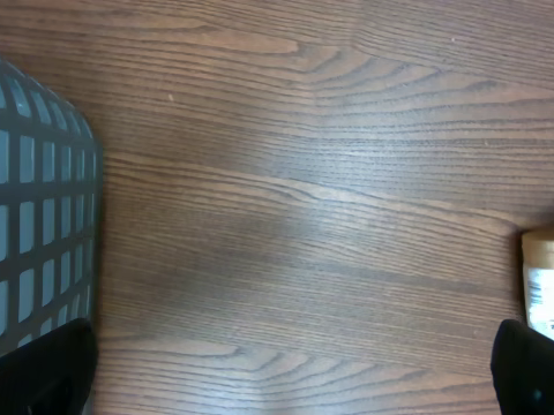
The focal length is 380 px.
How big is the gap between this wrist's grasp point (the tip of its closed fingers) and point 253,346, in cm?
27.4

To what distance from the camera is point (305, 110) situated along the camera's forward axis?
0.335 m

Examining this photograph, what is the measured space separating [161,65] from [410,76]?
0.222 metres

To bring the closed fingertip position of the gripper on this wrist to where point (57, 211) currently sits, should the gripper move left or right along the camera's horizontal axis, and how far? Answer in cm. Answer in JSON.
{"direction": "left", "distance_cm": 13.9}

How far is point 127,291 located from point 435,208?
0.294 metres

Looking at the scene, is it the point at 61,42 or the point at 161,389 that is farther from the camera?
the point at 161,389

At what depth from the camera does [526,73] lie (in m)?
0.337

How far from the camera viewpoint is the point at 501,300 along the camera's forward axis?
0.353m

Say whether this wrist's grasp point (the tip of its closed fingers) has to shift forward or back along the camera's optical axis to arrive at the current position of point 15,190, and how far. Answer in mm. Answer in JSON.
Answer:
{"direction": "forward", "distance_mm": 93}

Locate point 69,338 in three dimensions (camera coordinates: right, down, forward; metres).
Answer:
(-0.047, 0.030, 0.086)

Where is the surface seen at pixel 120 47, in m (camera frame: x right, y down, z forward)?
(-0.135, -0.139, 0.328)

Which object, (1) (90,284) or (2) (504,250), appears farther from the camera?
(2) (504,250)

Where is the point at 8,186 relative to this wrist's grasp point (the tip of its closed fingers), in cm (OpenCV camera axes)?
(-13.1, -4.4, 8.7)

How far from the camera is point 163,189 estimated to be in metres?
0.338

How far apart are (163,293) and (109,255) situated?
59 millimetres

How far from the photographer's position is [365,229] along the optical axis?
13.57 inches

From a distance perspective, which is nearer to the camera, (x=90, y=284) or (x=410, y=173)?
(x=90, y=284)

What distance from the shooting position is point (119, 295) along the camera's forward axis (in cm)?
34.4

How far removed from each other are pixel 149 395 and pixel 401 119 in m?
0.347

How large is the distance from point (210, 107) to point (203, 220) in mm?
101

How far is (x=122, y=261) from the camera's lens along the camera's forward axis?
0.342 metres

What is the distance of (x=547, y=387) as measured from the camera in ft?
0.223

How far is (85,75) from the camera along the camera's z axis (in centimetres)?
32.9

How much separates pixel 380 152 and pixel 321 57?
10.1 centimetres

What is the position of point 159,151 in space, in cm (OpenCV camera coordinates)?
(-10.3, -4.9, 33.5)
